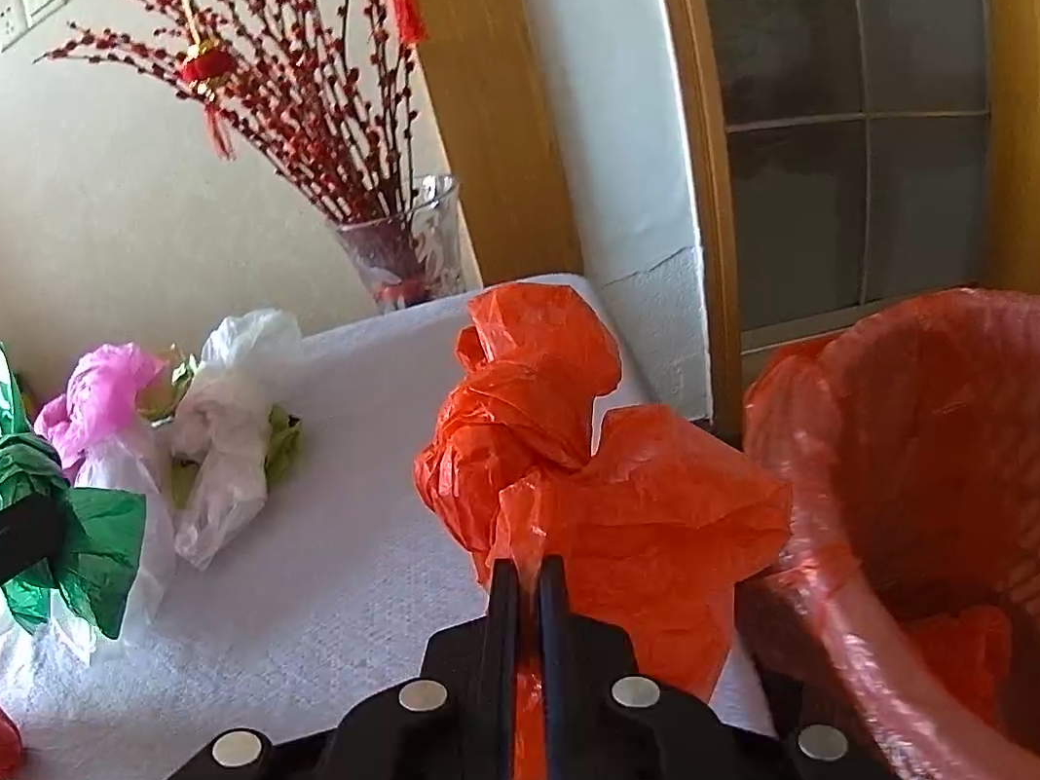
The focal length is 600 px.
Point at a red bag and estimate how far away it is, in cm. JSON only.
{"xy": [656, 524], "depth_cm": 13.4}
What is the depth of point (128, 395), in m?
0.229
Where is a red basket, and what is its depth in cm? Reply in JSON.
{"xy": [1019, 454], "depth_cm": 28.0}
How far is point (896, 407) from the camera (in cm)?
26.9
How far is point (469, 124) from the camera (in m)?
0.767
